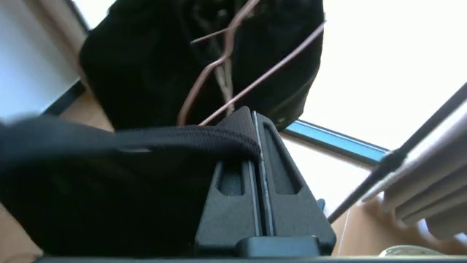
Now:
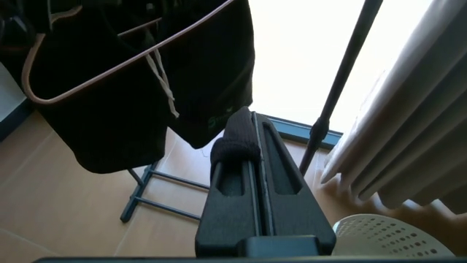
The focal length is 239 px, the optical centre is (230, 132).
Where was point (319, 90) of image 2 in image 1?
[372, 101]
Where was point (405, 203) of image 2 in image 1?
[456, 236]
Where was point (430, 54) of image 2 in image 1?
out of view
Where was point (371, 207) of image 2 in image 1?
[416, 233]
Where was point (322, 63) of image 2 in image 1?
[381, 74]
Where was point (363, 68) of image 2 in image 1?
[429, 83]
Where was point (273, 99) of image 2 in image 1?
[318, 105]
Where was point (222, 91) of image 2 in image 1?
[279, 104]
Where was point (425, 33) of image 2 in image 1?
out of view
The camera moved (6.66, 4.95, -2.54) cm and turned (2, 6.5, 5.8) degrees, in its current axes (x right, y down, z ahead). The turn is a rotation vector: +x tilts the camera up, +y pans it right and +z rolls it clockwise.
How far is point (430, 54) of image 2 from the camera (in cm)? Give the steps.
Match in image 1: out of view, so can't triangulate
Estimated depth ≈ 60.2 cm
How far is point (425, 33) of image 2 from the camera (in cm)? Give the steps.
Match in image 1: out of view, so can't triangulate
Estimated depth ≈ 56.3 cm
